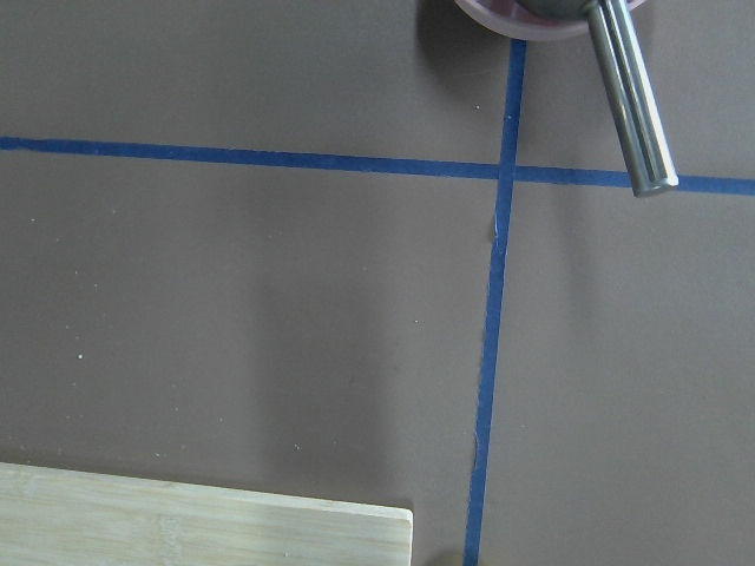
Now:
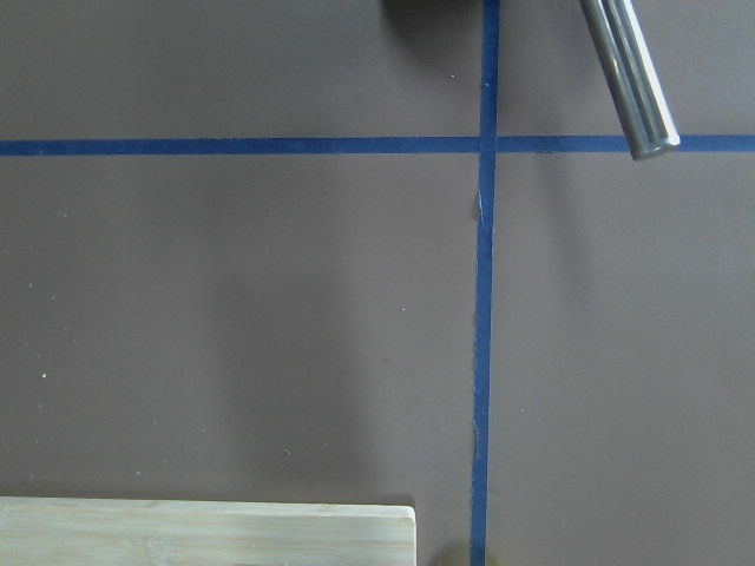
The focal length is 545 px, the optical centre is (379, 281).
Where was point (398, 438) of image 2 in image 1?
[402, 442]
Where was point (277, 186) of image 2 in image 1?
[308, 198]
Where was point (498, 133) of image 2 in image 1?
[517, 163]
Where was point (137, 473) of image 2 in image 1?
[156, 455]
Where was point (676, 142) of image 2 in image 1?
[675, 182]
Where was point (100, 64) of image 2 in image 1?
[157, 76]
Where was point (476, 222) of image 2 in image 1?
[490, 244]
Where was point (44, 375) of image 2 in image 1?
[80, 356]
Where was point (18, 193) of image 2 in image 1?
[72, 188]
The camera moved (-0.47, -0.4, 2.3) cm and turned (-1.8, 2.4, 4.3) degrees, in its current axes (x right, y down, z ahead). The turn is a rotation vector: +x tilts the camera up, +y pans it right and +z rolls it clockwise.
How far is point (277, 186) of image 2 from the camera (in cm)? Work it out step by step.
In image 1: (308, 198)
Lens distortion: small
Without the rotation = (308, 198) rotated by (1.8, -2.4, -4.3) degrees = (277, 186)
Shift in x = 277 - 277 = 0 px, too small to triangulate
Depth: about 35.0 cm
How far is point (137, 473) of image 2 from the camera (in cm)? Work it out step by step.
In image 1: (156, 455)
Lens distortion: small
Without the rotation = (156, 455) rotated by (1.8, -2.4, -4.3) degrees = (145, 456)
Shift in y = 456 - 473 = -17 px
Pixels from centre = 456 - 281 = 175 px
Depth = (focal length * move down - pixels from centre * move ahead) / shift = (545 * (-0.4) - 175 * 2.3) / (-17) = (-218 - 402.5) / (-17) = -620.5 / (-17) = 36.5 cm
